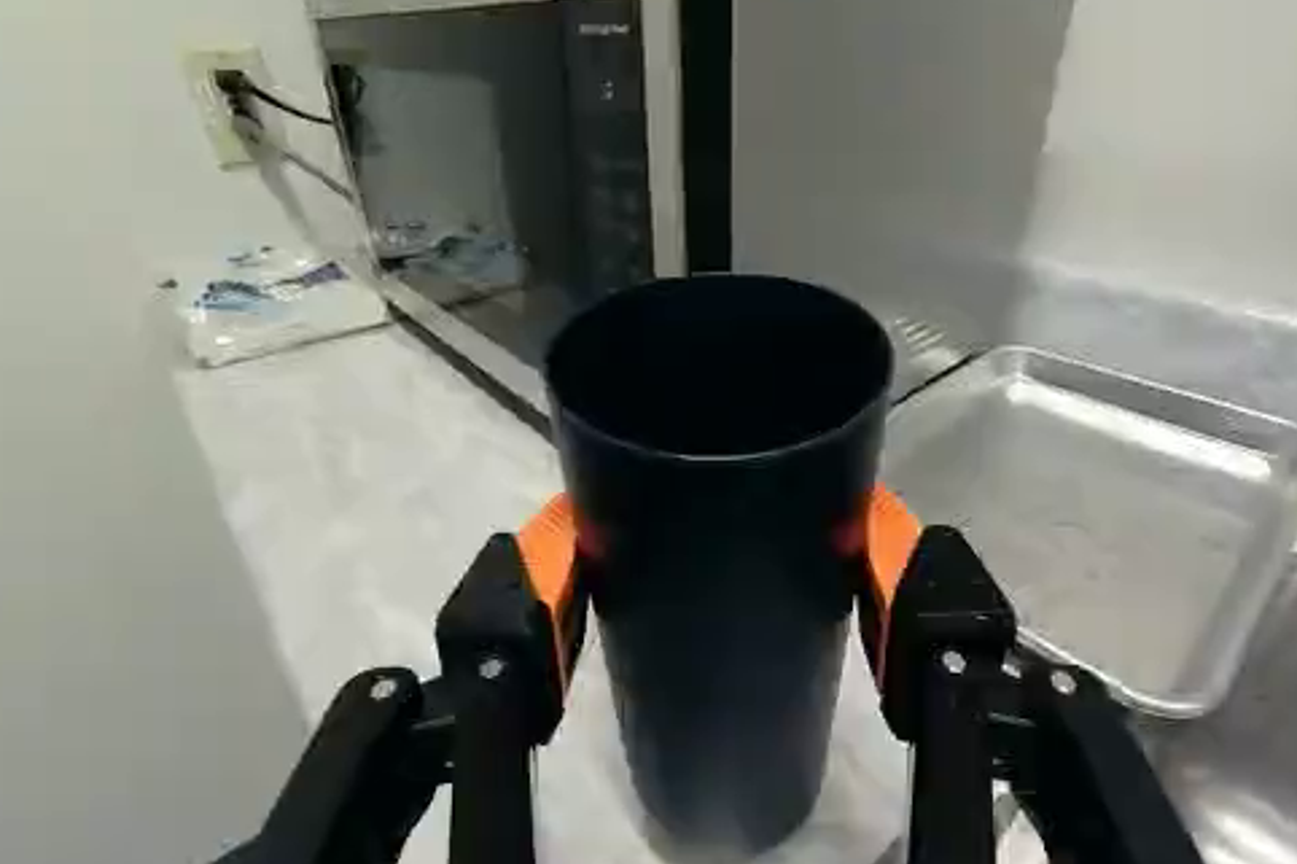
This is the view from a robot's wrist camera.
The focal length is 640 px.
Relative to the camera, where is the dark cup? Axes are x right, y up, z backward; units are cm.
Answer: (0.0, -0.4, -19.1)
